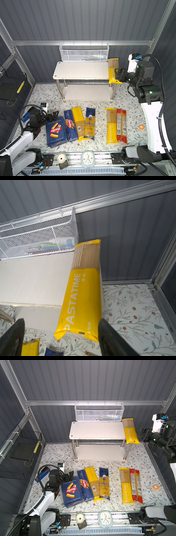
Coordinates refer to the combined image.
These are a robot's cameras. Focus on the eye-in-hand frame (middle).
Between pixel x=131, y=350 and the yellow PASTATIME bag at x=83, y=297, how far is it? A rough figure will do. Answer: Between the yellow PASTATIME bag at x=83, y=297 and pixel x=131, y=350, the distance is 16 cm.
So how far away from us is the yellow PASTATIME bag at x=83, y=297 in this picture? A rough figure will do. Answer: The photo places the yellow PASTATIME bag at x=83, y=297 at a depth of 22 cm.
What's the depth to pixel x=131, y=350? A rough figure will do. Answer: Relative to the camera, pixel x=131, y=350 sits at a depth of 7 cm.
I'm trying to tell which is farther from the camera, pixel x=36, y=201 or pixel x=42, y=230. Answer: Comparing pixel x=36, y=201 with pixel x=42, y=230, the object at greater depth is pixel x=36, y=201.
